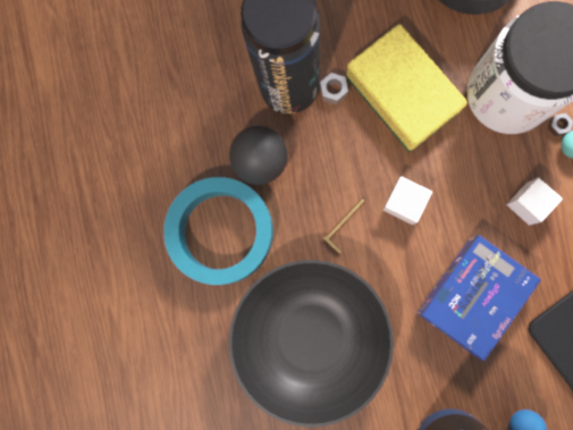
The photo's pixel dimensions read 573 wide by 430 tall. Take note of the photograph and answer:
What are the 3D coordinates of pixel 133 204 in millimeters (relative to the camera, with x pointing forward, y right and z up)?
(526, -156, 10)

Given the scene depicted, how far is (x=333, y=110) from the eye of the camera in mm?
525

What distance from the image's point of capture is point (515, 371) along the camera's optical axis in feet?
1.576

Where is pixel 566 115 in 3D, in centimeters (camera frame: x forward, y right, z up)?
(49.8, 28.1, 10.0)

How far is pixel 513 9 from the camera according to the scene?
526mm

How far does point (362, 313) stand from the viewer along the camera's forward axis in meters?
0.481

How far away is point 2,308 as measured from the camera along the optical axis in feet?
1.708

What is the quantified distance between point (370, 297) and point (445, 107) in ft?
0.649

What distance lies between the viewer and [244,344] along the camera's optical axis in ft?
1.560

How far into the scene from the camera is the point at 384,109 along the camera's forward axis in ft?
1.615

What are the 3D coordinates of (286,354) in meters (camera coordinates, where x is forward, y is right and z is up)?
(0.493, 0.001, -0.137)

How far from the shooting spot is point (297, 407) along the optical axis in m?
0.465

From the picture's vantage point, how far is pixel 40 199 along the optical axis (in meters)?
0.532
